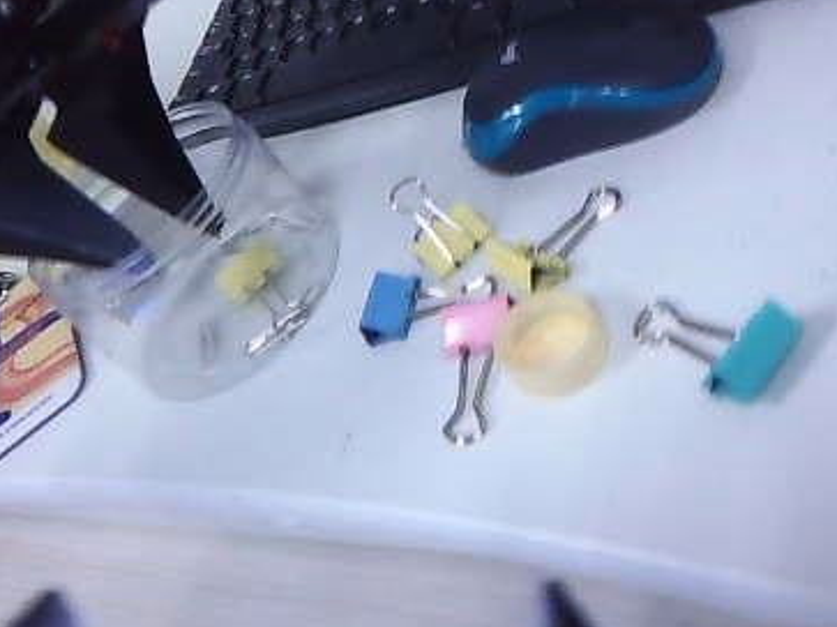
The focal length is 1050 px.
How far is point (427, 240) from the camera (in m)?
0.381
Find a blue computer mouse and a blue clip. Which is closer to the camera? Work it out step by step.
Blue computer mouse: pixel (566, 91), depth ≈ 36.1 cm
Blue clip: pixel (759, 344), depth ≈ 26.8 cm
Comparison: 26.8 < 36.1
Closer to the camera: blue clip
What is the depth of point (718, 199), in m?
0.328
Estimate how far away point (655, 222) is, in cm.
33.5
